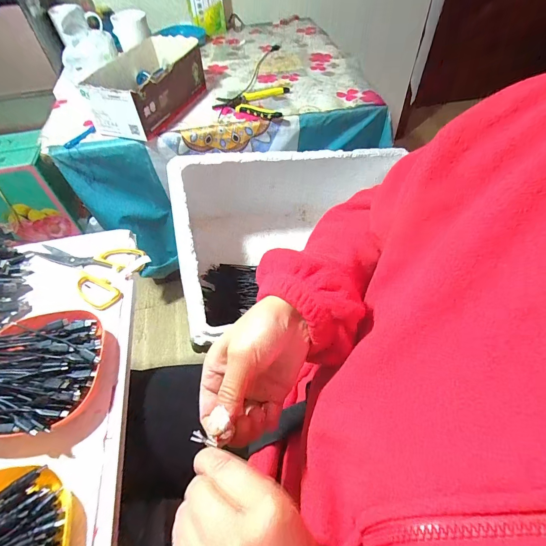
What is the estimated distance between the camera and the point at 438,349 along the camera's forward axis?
21.5cm

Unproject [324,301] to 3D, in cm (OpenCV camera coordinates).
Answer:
(4.2, 2.4, 26.8)

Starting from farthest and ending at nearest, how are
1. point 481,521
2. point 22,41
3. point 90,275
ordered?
point 22,41 → point 90,275 → point 481,521

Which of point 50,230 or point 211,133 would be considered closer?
point 211,133

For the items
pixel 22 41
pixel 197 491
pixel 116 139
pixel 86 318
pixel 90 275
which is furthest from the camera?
pixel 22 41

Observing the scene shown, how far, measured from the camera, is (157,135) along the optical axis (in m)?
0.667

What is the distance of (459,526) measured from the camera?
15.6 cm

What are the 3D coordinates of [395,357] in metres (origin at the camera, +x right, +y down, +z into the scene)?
(0.089, 0.062, 0.237)

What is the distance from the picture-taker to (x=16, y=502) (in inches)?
11.27

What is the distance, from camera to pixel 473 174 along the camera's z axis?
23.5cm

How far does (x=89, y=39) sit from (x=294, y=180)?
1.850ft

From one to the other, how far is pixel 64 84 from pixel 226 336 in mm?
799

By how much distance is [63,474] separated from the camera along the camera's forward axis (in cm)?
32.0

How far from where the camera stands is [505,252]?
7.82 inches

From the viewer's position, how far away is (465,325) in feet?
0.680

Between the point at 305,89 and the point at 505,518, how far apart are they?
791 millimetres

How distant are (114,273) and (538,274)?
46.6 cm

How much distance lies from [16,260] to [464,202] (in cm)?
57.5

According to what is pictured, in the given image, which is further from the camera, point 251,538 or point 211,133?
point 211,133

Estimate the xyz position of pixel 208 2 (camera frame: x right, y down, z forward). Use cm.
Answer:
(-18.0, -75.2, 90.5)

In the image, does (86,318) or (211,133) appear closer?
(86,318)

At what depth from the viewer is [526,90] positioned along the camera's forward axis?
0.219 metres

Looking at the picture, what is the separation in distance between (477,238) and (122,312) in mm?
409
